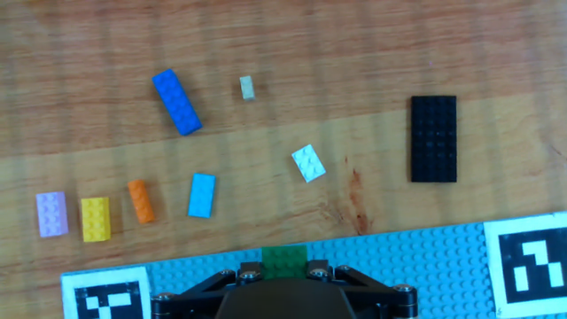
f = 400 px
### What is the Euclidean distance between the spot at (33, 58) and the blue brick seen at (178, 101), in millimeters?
approximately 118 mm

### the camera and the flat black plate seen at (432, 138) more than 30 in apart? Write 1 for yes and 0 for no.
0

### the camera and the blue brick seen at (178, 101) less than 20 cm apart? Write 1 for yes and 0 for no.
0

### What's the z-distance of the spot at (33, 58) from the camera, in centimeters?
approximately 29.9 cm

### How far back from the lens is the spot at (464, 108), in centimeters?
approximately 29.1 cm

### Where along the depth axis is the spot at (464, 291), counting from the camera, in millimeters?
approximately 285 mm

